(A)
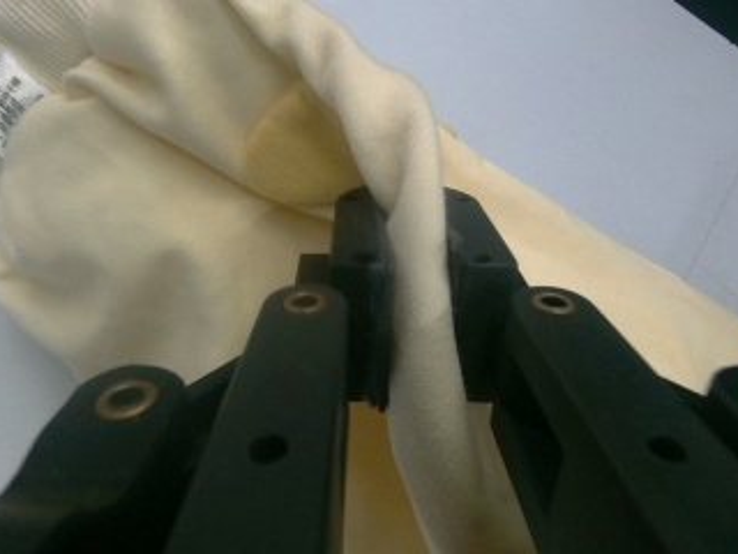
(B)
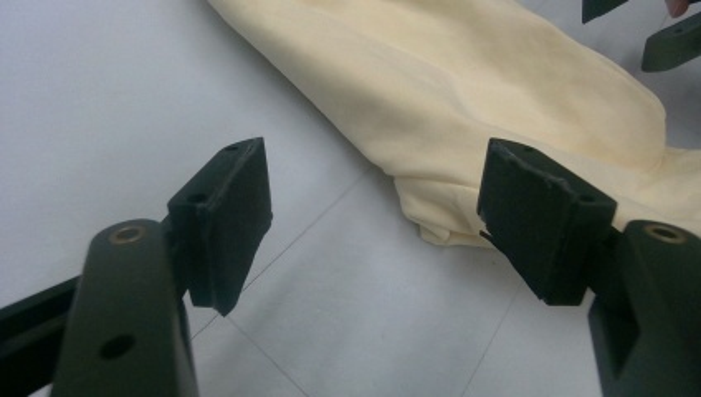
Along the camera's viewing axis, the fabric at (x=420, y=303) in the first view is 3.6 inches out.
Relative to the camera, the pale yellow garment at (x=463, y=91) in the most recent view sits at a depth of 7.9 inches.
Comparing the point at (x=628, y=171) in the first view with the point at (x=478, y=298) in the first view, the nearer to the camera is the point at (x=478, y=298) in the first view.
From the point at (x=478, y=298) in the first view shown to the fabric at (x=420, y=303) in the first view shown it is 0.4 inches.
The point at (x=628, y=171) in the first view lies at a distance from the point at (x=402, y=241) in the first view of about 8.9 inches.
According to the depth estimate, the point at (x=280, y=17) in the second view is 7.1 inches from the camera.
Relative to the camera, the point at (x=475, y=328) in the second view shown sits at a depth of 6.2 inches.
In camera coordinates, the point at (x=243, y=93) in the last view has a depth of 7.7 inches.
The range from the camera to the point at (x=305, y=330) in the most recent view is 5.7 inches.
